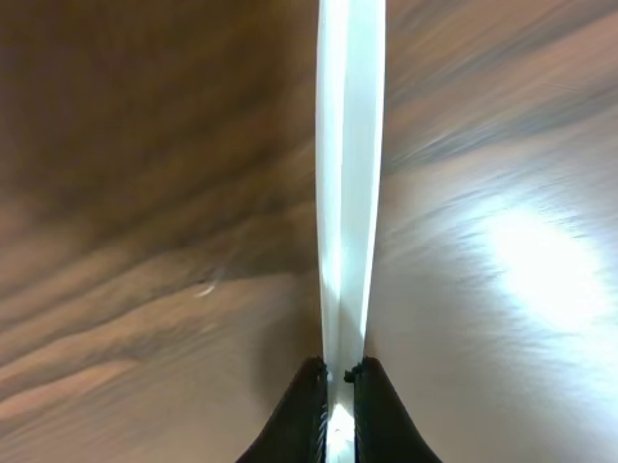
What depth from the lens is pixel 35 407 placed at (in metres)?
0.15

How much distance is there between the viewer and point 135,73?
0.345ft

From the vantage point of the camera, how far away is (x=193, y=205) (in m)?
0.12

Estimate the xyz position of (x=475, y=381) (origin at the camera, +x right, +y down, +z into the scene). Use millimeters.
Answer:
(56, 51, 137)

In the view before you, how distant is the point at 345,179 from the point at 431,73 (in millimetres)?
34

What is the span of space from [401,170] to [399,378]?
0.07 meters

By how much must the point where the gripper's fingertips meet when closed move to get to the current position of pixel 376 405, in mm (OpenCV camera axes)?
(7, -4, -24)

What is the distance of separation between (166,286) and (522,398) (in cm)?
12.4

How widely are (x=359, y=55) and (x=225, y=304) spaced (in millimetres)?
81

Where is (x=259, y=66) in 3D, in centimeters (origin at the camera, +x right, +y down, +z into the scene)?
(-1.2, -4.0, 10.2)

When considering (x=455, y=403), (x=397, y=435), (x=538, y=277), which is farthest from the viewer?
(x=455, y=403)

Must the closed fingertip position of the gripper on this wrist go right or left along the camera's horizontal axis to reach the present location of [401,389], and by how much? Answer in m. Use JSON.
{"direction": "right", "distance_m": 0.026}

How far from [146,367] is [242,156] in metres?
0.08

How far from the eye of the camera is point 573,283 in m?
0.12

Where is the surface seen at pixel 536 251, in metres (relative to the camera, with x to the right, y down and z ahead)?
(0.066, 0.006, 0.117)

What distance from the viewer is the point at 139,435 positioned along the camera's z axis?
157 mm

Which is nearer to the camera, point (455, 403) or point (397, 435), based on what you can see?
point (397, 435)

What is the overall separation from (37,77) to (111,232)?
0.04m

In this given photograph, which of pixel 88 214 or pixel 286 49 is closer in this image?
pixel 286 49

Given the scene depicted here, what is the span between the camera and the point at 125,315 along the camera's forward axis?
0.443 ft

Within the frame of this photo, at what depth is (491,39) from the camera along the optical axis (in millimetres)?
96

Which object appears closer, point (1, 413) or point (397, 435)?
point (397, 435)

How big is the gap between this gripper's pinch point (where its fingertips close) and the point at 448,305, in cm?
5.0

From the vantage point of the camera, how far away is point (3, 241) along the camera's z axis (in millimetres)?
127

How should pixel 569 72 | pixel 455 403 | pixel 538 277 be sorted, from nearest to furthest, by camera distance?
pixel 569 72
pixel 538 277
pixel 455 403

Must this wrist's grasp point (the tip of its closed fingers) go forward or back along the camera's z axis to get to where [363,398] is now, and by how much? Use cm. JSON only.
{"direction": "back", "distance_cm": 2.1}

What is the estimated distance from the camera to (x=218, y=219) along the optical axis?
4.70 inches
